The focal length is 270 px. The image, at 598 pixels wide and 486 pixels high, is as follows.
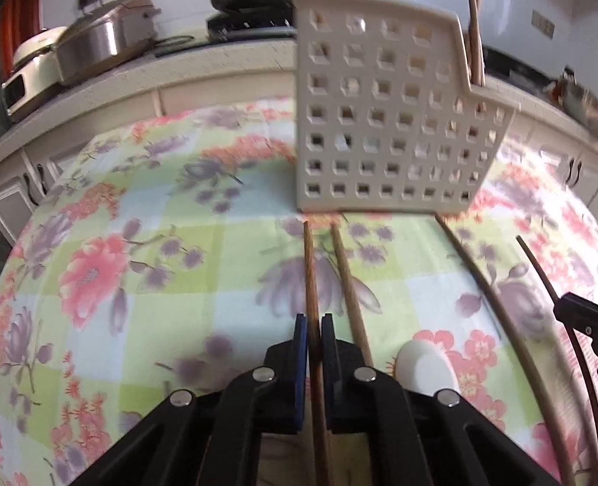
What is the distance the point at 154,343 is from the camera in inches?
5.05

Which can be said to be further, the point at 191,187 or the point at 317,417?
the point at 191,187

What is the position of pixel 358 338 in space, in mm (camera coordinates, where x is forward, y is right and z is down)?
(130, 31, 49)

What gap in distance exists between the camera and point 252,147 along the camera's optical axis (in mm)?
268

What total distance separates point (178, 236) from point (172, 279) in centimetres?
3.8

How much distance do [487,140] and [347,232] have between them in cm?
12.1

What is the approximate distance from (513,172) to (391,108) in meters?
0.274

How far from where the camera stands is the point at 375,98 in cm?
12.8

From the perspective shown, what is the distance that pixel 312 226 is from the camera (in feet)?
0.616

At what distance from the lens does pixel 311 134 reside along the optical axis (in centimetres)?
14.6

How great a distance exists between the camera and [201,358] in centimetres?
12.5

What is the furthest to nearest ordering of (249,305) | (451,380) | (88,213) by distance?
(88,213)
(249,305)
(451,380)

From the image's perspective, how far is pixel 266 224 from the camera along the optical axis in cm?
18.9

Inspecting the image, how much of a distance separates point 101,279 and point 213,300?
0.096 metres

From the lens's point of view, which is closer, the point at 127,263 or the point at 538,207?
the point at 127,263

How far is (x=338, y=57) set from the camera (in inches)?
4.35

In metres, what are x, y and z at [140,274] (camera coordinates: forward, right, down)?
(0.160, -0.109, 0.020)

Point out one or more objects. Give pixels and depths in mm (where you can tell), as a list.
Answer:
- kitchen worktop (229, 65): 306 mm
- spoon (424, 369): 105 mm
- chopstick (316, 319)
